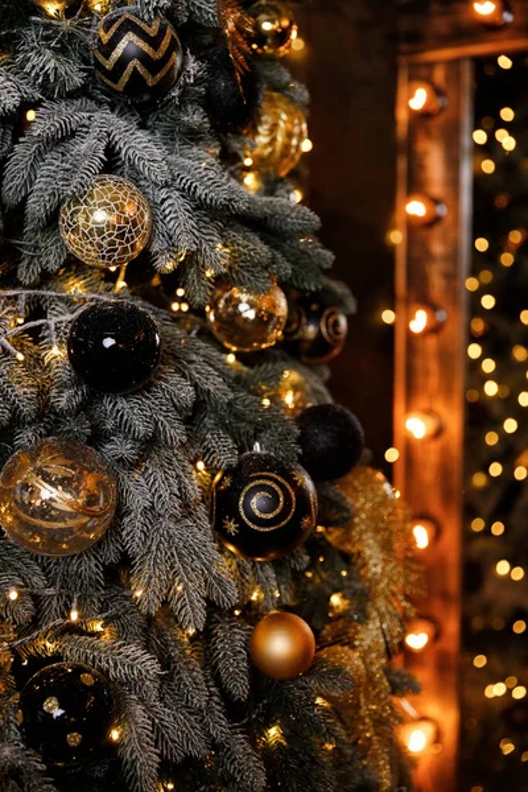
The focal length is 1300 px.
> i need the depth for the black ornament with gold zigzag at pixel (137, 54)
A rough figure will do. Say it as you would aloud.
one hundred centimetres
> Would you mind estimating how wide the christmas ornament at pixel (263, 507) is? A rough figure will do. Say it as you would aloud.
nine centimetres
> How wide does the hand have to open to take the black ornament with gold zigzag at pixel (137, 54)? A rough figure will do. Say it as you would aloud.
seven centimetres
> Does the gold mercury glass ornament at pixel (107, 222) fit in 10 centimetres of space side to side? True or false?
true
